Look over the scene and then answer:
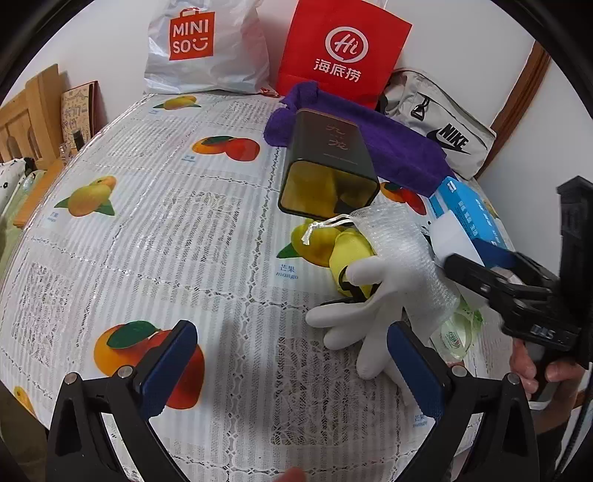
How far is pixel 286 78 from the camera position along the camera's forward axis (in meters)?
0.364

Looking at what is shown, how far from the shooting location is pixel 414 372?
0.078 m

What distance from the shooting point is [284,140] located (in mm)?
262

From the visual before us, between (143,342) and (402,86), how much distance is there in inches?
24.28

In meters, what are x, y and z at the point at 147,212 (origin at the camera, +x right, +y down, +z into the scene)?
(-0.130, -0.040, 0.172)

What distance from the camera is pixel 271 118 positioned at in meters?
0.246

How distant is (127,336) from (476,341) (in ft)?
1.107

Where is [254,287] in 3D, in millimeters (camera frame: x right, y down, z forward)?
(-28, 22, 163)

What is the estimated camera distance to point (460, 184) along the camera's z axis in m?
0.257

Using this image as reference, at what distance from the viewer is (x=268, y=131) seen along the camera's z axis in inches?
10.02

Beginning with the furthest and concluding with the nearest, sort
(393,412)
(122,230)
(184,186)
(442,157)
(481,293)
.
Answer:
(442,157) → (184,186) → (122,230) → (393,412) → (481,293)

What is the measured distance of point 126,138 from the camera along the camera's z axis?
220mm

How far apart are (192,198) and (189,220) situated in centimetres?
2.8

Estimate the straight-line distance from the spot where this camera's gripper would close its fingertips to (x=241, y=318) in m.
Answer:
0.040

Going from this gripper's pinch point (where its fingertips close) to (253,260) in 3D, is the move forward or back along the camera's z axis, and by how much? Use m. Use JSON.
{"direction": "forward", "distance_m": 0.044}

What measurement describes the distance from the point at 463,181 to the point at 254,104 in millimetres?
525

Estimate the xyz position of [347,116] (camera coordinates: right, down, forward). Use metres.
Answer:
(0.111, -0.285, 0.389)

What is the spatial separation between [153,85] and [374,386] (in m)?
0.570

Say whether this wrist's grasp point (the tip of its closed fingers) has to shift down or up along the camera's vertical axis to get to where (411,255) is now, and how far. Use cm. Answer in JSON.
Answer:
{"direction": "up", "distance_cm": 3.6}

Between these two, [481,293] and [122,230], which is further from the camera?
[122,230]

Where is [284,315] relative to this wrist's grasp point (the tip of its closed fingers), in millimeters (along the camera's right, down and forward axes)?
(-6, 6, 27)

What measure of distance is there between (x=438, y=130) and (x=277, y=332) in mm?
534

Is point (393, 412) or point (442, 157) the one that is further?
point (442, 157)

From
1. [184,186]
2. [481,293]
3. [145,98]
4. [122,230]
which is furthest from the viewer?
[145,98]

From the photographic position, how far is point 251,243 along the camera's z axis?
0.183 meters

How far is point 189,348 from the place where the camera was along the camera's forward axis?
97 mm
